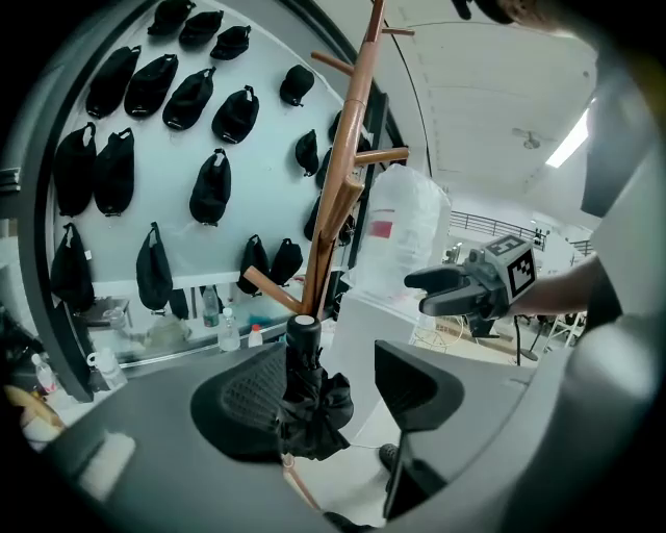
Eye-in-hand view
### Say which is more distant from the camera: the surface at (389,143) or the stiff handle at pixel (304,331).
The surface at (389,143) is farther.

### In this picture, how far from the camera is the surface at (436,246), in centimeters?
Close to 170.6cm.

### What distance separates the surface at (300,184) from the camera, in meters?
Its depth is about 0.782m.

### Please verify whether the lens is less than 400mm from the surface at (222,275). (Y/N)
N

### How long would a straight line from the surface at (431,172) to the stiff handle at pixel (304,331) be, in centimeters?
Somewhere around 354.8cm.

